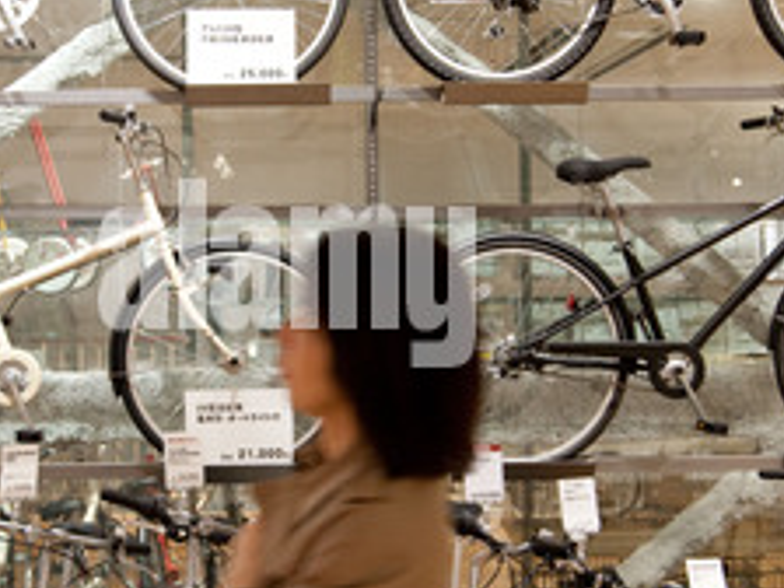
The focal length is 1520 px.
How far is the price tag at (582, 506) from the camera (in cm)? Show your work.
Edges: (575, 477), (581, 541)
Actual span ≈ 16.9 cm
Span in pixels = √((581 − 575)² + (541 − 477)²) = 64 px
Distance = focal length × actual span ÷ span in pixels = 1520 × 16.9 ÷ 64 = 401.4 cm
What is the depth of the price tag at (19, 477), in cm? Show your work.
Edges: (18, 443), (18, 504)
Actual span ≈ 15.5 cm
Span in pixels = 504 − 443 = 61 px
Distance = focal length × actual span ÷ span in pixels = 1520 × 15.5 ÷ 61 = 386.2 cm
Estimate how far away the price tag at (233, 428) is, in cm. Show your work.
Edges: (184, 428), (294, 428)
Actual span ≈ 29.5 cm
Span in pixels = 294 − 184 = 110 px
Distance = focal length × actual span ÷ span in pixels = 1520 × 29.5 ÷ 110 = 407.6 cm
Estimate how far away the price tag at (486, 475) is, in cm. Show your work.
Edges: (485, 445), (485, 506)
Actual span ≈ 16.1 cm
Span in pixels = 506 − 445 = 61 px
Distance = focal length × actual span ÷ span in pixels = 1520 × 16.1 ÷ 61 = 401.2 cm
